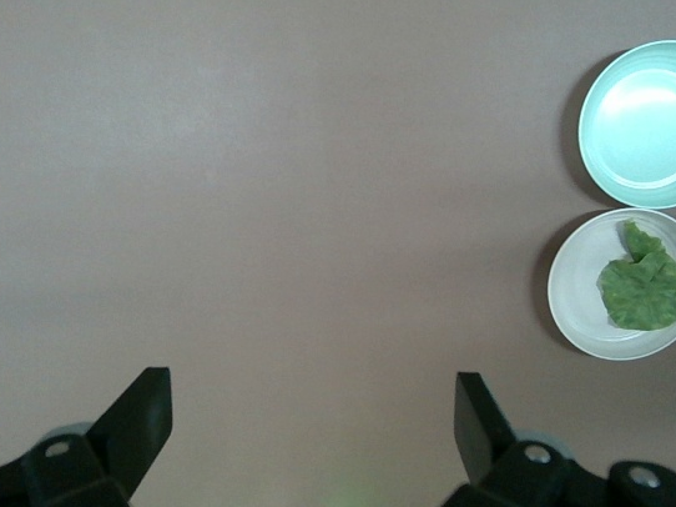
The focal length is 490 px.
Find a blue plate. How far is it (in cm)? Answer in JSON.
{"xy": [660, 113], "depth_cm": 58.5}
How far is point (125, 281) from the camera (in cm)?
63.3
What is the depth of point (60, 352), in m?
0.649
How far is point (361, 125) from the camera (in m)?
0.599
